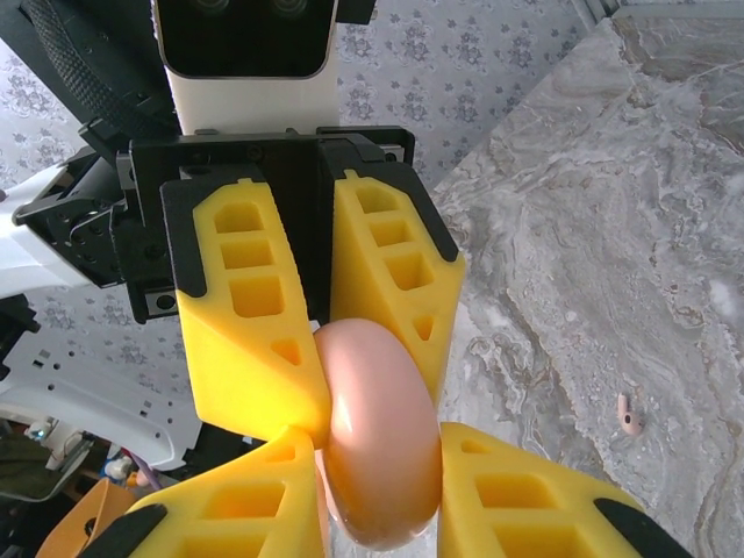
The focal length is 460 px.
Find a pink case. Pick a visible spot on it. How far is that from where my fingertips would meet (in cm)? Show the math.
Where the fingertips would meet: pixel (378, 451), depth ≈ 9.3 cm
Pink case: pixel (379, 446), depth ≈ 7.9 cm
Forward = object depth - fingertip depth = 7.9 - 9.3 = -1.4 cm
Right of the fingertips ≈ 0.0 cm
Down from the fingertips ≈ -0.6 cm
Distance = √(forward² + right² + down²) = √((-1.4)² + 0.0² + (-0.6)²) = 1.5 cm
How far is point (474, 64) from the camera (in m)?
0.694
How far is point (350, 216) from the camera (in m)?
0.116
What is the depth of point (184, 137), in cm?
12.7
